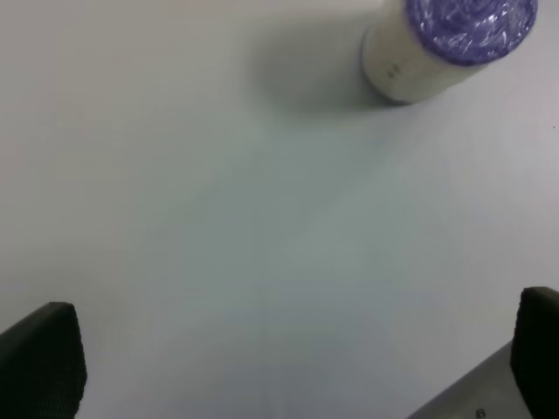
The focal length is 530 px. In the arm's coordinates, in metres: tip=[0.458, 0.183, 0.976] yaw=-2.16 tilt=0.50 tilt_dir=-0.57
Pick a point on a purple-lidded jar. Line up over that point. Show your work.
Purple-lidded jar: at (445, 43)
Where the gripper would land: (292, 281)
Gap right in the image ≈ 0.074 m
Gap up in the image ≈ 0.113 m
Image right, in the arm's axes = (cos(yaw), sin(yaw)) = (cos(-2.16), sin(-2.16)) = (-0.556, -0.831)
Image up, in the arm's axes = (-sin(yaw), cos(yaw)) = (0.831, -0.556)
Move = gap right × image right + gap up × image up = 0.074 × (-0.556, -0.831) + 0.113 × (0.831, -0.556) = (0.053, -0.124) m
New position = tip + move = (0.458, 0.183) + (0.053, -0.124) = (0.511, 0.059) m
Length of the move = √(0.053² + (-0.124)²) = 0.135 m
Lined up to begin with (within 0.02 m)? 0.135 ≥ 0.02, so no
